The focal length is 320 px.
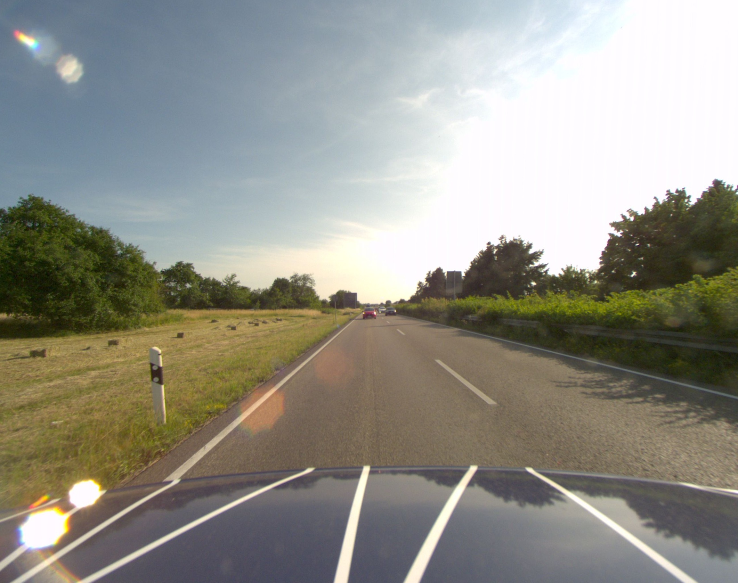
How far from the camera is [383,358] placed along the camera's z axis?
32.9 ft

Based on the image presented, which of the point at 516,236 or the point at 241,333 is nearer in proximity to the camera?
the point at 241,333

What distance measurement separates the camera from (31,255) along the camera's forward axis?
20464 mm

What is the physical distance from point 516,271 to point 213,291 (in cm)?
6559

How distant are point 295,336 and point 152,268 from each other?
1696 centimetres

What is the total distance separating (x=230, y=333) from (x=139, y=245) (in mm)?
11993

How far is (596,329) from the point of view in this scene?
9167mm

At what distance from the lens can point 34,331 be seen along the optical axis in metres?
21.2

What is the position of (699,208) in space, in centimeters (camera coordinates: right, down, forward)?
(2720, -678, 2666)

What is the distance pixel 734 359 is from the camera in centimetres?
575

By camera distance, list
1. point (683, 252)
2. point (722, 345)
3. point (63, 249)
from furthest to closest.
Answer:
point (683, 252)
point (63, 249)
point (722, 345)

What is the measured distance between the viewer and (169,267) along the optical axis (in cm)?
7705

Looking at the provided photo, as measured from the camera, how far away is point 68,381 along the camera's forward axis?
9.13m

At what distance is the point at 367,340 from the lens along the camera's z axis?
1500 cm

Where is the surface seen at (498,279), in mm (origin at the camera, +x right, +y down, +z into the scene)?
(25686, -2137, 63317)

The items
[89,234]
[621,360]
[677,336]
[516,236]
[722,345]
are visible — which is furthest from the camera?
[516,236]

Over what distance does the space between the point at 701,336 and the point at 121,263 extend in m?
32.8

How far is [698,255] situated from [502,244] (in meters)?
48.0

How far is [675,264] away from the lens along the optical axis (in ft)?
83.6

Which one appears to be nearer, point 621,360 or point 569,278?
point 621,360

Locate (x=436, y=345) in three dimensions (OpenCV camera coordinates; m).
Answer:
(2.67, 2.19, 12.53)

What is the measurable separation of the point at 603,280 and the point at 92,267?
158 feet

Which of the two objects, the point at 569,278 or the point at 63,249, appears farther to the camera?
the point at 569,278
